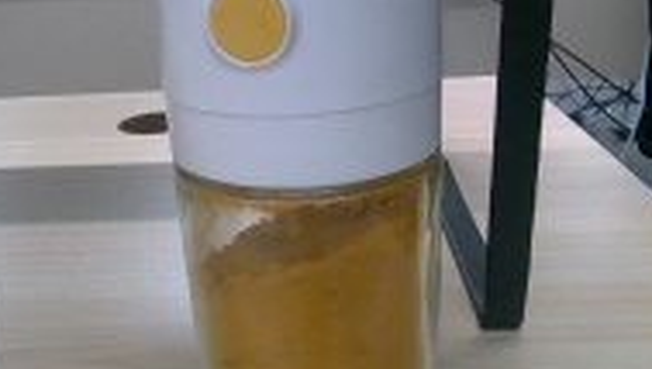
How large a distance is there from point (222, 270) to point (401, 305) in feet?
0.126

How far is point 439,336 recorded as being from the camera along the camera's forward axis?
23.3cm

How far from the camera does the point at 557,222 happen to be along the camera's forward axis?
1.009ft

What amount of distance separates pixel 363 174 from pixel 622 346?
0.127m

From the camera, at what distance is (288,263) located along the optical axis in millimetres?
145

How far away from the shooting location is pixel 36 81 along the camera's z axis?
5.000 feet

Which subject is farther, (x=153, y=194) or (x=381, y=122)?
(x=153, y=194)

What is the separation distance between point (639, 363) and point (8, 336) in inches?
7.58

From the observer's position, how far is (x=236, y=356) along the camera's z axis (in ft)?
0.526

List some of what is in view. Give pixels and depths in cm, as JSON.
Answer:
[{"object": "spice jar", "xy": [308, 198], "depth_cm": 13.9}]

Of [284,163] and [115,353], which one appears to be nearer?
[284,163]

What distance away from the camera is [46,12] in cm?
147.5

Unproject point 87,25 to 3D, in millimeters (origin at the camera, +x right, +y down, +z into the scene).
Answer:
(-485, -323, 1497)

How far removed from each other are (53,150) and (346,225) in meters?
0.315

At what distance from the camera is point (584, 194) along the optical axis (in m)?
0.335

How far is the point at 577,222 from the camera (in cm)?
30.7

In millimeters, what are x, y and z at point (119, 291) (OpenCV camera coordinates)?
(-74, 38, 264)

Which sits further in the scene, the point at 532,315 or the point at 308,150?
the point at 532,315
